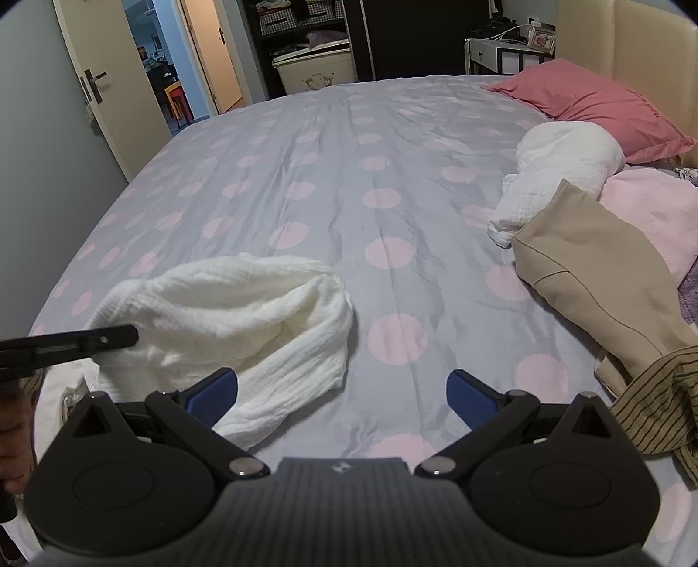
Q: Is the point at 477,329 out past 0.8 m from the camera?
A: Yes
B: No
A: B
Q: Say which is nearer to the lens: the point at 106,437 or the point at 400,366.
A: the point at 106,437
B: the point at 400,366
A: A
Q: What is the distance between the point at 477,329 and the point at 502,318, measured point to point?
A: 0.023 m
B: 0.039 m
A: B
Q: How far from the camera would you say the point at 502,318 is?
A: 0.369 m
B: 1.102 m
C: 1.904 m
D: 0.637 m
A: A
